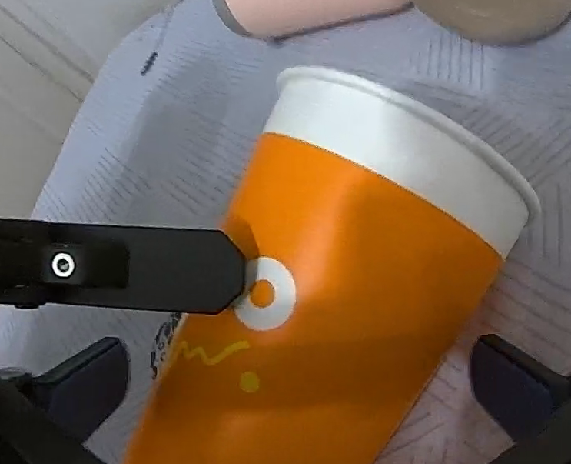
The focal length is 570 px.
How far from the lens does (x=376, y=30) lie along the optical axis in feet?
0.919

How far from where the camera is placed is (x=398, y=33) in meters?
0.269

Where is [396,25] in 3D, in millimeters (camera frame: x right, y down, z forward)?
(56, -104, 272)

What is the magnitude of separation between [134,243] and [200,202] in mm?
180

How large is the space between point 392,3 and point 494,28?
0.074 m

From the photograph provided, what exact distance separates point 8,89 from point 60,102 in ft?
0.524

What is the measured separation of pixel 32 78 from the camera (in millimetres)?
1392

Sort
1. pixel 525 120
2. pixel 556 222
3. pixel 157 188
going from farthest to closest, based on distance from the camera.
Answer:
pixel 157 188, pixel 525 120, pixel 556 222

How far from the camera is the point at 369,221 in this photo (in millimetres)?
130

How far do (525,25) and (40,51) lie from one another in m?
1.495

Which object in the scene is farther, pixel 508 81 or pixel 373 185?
pixel 508 81

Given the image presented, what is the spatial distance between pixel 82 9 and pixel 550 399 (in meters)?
1.509

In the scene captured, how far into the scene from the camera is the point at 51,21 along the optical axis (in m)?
1.394

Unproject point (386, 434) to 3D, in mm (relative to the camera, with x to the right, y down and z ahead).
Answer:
(27, 55, 148)

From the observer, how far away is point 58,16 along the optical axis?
4.515ft

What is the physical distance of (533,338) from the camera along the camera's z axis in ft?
0.515

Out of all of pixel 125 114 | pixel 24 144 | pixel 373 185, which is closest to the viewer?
pixel 373 185

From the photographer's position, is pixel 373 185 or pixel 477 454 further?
pixel 477 454

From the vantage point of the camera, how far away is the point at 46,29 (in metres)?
1.415

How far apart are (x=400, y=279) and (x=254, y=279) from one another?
0.114 ft

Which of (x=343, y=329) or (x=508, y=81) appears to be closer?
(x=343, y=329)

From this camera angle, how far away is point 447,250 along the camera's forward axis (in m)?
0.134

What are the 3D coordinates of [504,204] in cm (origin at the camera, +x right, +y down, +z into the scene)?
(5.6, -0.7, 13.9)
